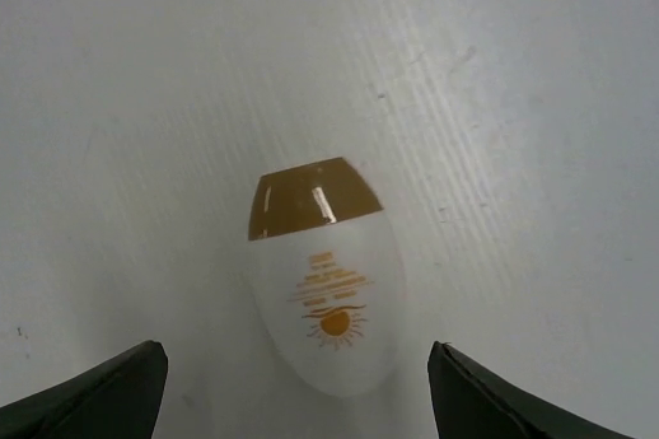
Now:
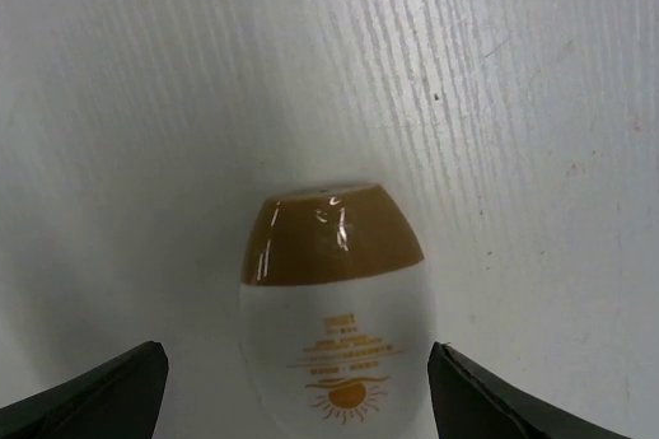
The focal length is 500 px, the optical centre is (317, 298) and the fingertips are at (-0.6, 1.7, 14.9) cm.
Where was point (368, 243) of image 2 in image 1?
[337, 197]
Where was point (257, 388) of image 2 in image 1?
[269, 332]
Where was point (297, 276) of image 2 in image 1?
[285, 227]
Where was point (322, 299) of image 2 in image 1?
[305, 242]
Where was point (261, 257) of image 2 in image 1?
[259, 219]
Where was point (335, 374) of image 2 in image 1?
[323, 304]
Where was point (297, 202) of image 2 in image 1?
[282, 175]
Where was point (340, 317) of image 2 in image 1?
[320, 255]
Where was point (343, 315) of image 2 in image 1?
[323, 253]
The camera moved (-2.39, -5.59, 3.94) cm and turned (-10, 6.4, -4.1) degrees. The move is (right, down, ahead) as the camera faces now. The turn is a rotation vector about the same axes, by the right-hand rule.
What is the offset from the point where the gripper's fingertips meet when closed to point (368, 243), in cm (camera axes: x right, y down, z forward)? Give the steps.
Match in image 1: (337, 197)
Lens distortion: small
With the camera's turn undone = (337, 197) rotated by (10, -6.4, 4.1) degrees = (291, 101)
Disparity in y = 101 - 243 = -142 px
Pixels from centre = 101 - 298 = -197 px
Depth = (focal length · move down - pixels from centre · move ahead) / disparity = (500 · (-5.59) - (-197) · 3.94) / (-142) = (-2795 - (-776.18)) / (-142) = -2018.82 / (-142) = 14.2 cm
Right of the camera = (x - centre x) · depth / focal length = (368 - 317) · 14.2 / 500 = 1.4 cm
Down from the camera = (y - centre y) · depth / focal length = (243 - 298) · 14.2 / 500 = -1.6 cm
From the fingertips = (right, down, depth) - fingertips = (1.4, -1.6, 14.2) - (-0.6, 1.7, 14.9) = (2.0, -3.3, -0.7) cm
Would the fingertips close on that exact spot? no
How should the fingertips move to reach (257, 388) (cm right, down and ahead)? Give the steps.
Match in image 1: (269, 332)
Lens distortion: small
With the camera's turn undone = (269, 332) rotated by (10, -6.4, 4.1) degrees = (212, 239)
Disparity in y = 239 - 388 = -149 px
Pixels from centre = 239 - 298 = -59 px
Depth = (focal length · move down - pixels from centre · move ahead) / disparity = (500 · (-5.59) - (-59) · 3.94) / (-149) = (-2795 - (-232.46)) / (-149) = -2562.54 / (-149) = 17.2 cm
Right of the camera = (x - centre x) · depth / focal length = (257 - 317) · 17.2 / 500 = -2.1 cm
Down from the camera = (y - centre y) · depth / focal length = (388 - 298) · 17.2 / 500 = 3.1 cm
From the fingertips = (right, down, depth) - fingertips = (-2.1, 3.1, 17.2) - (-0.6, 1.7, 14.9) = (-1.5, 1.4, 2.3) cm
Would the fingertips close on that exact spot? no
